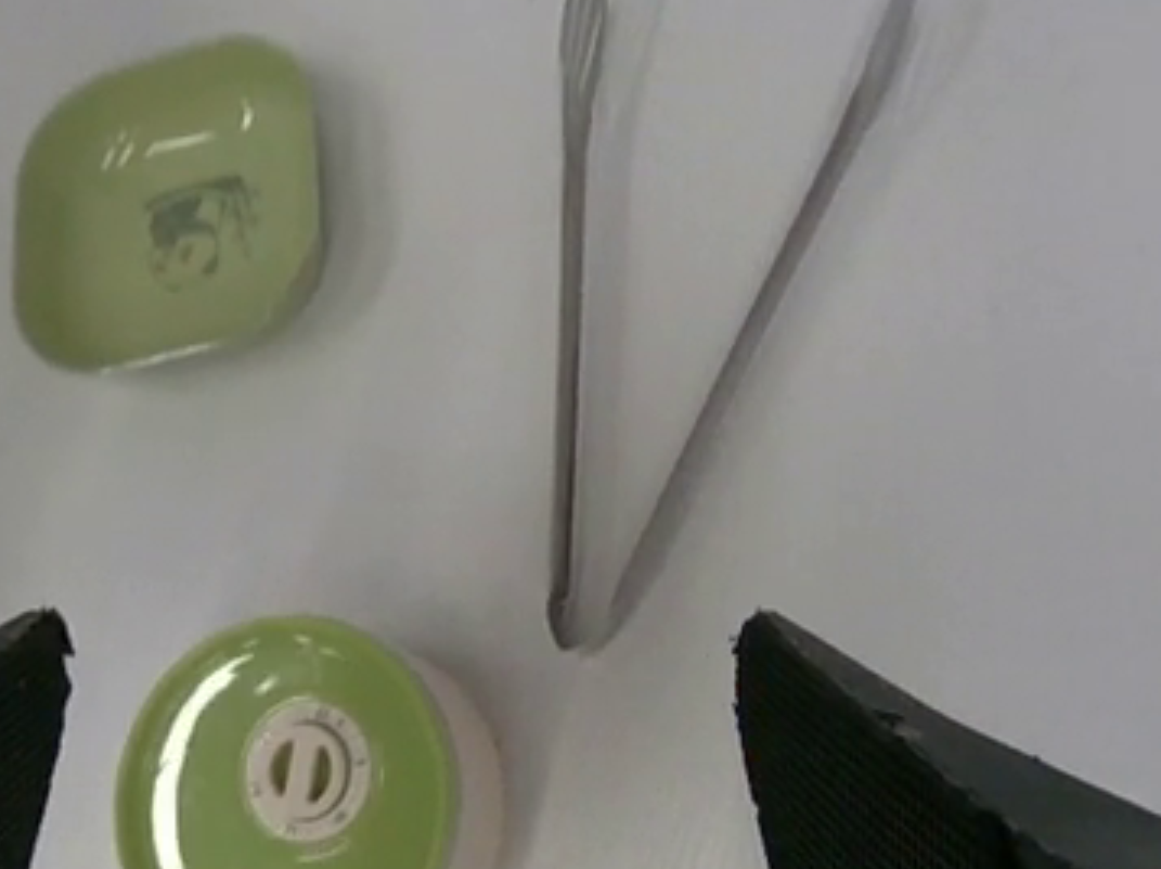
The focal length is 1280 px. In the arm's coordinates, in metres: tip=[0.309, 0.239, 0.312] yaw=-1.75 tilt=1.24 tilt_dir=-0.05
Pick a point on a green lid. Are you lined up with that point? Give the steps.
Green lid: pixel (287, 772)
Spot straight below the gripper: (723, 817)
Gap right in the picture ~ -0.126 m
Gap up in the picture ~ 0.012 m
Picture right, in the arm's axes = (cos(yaw), sin(yaw)) = (cos(-1.75), sin(-1.75)) = (-0.178, -0.984)
Picture up, in the arm's axes = (-sin(yaw), cos(yaw)) = (0.984, -0.178)
Move = gap right * picture right + gap up * picture up = -0.126 * (-0.178, -0.984) + 0.012 * (0.984, -0.178) = (0.034, 0.122) m
Goal = tip + move = (0.309, 0.239) + (0.034, 0.122) = (0.343, 0.361) m
Length of the move = sqrt(0.034**2 + 0.122**2) = 0.127 m
Lined up (within 0.02 m)? 0.127 >= 0.02, so no
